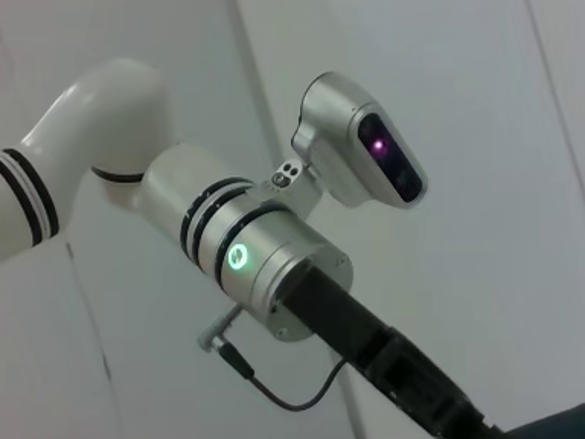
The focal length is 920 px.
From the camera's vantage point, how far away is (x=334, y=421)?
164.3cm

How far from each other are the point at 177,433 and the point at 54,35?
71.8 centimetres

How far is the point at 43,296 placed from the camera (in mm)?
1583

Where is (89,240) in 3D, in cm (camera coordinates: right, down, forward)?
(-35.1, 3.6, 160.1)

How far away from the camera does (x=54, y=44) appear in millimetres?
1612

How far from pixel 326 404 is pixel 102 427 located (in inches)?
15.53

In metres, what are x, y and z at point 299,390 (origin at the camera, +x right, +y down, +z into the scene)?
(0.012, 0.309, 1.645)

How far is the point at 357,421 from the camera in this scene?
1.653m

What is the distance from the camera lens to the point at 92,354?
62.56 inches

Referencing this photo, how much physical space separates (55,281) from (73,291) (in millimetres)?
35

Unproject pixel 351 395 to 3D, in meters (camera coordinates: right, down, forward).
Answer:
(0.106, 0.318, 1.647)

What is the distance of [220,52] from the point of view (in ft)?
5.400

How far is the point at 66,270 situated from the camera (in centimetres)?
159.1

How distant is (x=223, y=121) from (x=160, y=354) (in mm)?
425

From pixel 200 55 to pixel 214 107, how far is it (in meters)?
0.093

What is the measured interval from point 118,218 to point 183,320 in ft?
0.692

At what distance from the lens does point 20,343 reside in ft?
5.158

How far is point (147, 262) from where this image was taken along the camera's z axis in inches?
63.51
